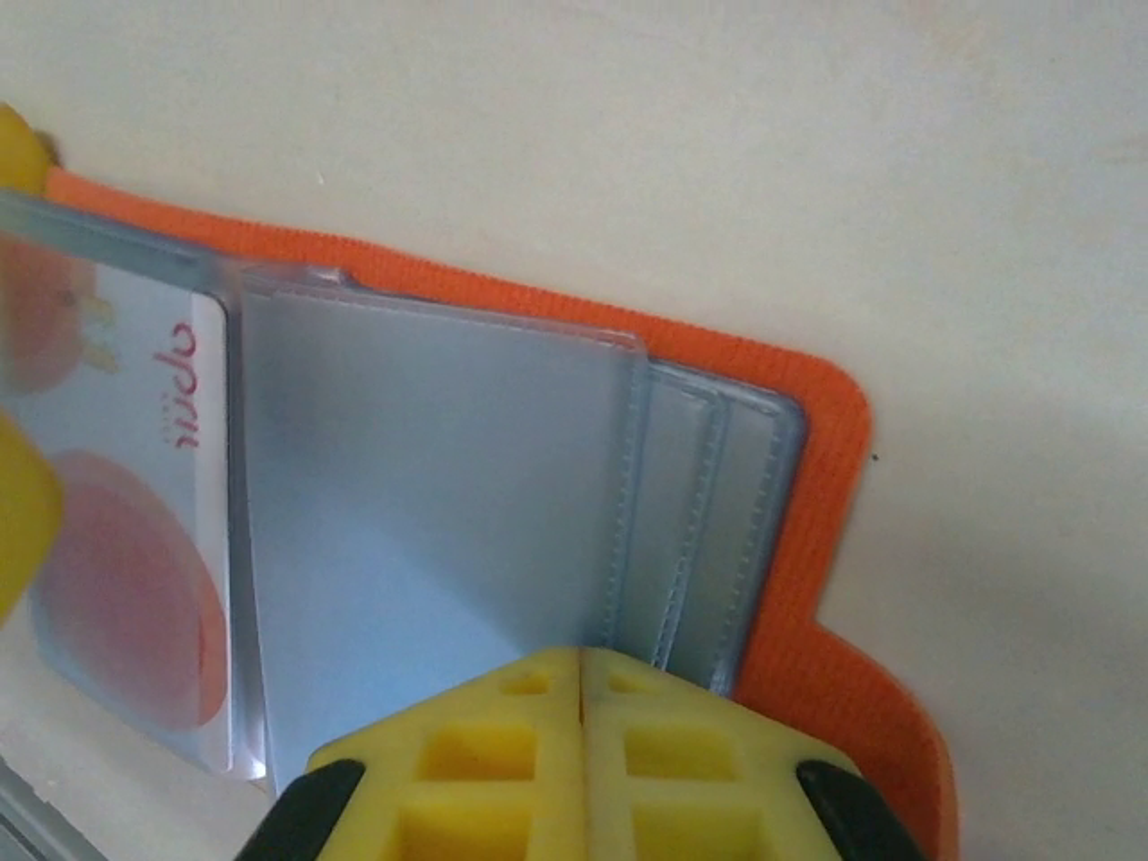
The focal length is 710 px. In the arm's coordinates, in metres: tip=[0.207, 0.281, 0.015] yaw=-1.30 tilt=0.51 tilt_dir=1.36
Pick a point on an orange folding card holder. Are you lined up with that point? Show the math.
Orange folding card holder: pixel (808, 680)
Where the gripper would land: (594, 666)
Offset right in the image ~ 0.028 m
Offset up in the image ~ 0.008 m
Image right, in the arm's axes = (cos(yaw), sin(yaw)) = (cos(-1.30), sin(-1.30)) = (0.267, -0.964)
Image up, in the arm's axes = (-sin(yaw), cos(yaw)) = (0.964, 0.267)
Move = offset right * image right + offset up * image up = 0.028 * (0.267, -0.964) + 0.008 * (0.964, 0.267) = (0.015, -0.025) m
Target = tip + move = (0.207, 0.281) + (0.015, -0.025) = (0.222, 0.256) m
Length of the move = sqrt(0.015**2 + (-0.025)**2) = 0.029 m
Lined up (within 0.02 m)? 0.029 >= 0.02, so no
